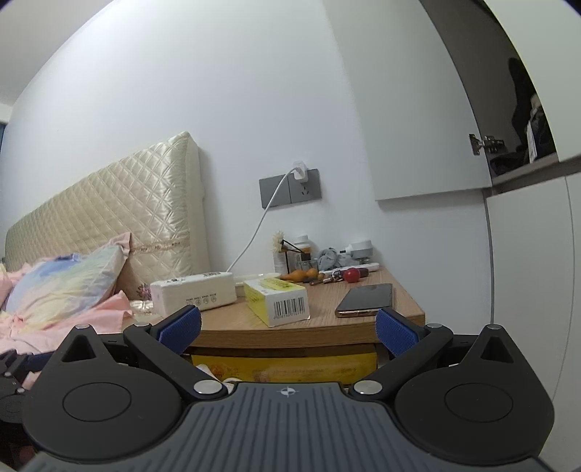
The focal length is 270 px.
| additional distance the spot at (330, 22) beyond the spot at (93, 333) | 601 millimetres. |
| depth gap the spot at (373, 24) vs the spot at (491, 338) | 563 millimetres. |
| lens-to-spot at (301, 268) distance | 666 millimetres. |
| the spot at (85, 265)/the spot at (158, 64) closer to camera | The spot at (85, 265). |
